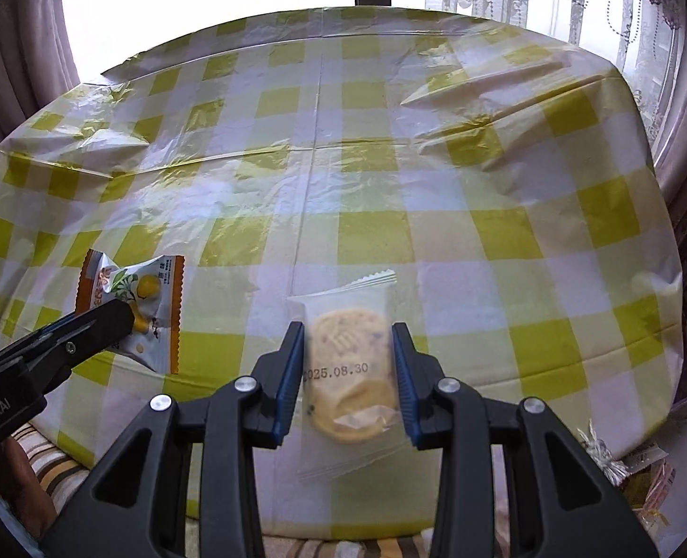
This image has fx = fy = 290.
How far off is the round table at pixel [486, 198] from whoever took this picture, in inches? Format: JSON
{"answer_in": 9.1}
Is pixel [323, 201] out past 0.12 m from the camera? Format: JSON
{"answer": true}
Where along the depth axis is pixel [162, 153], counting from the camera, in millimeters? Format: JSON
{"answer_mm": 309}
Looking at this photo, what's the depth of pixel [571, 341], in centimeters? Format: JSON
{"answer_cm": 15.2}
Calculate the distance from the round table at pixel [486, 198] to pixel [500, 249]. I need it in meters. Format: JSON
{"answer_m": 0.058}
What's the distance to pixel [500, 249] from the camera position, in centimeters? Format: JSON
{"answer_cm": 20.1}
